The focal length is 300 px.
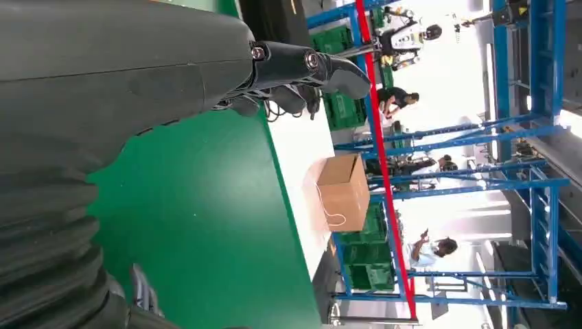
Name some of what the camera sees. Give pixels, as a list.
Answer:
- cardboard box [344,192]

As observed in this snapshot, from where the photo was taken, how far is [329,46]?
7.875ft

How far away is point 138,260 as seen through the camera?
1.211 feet
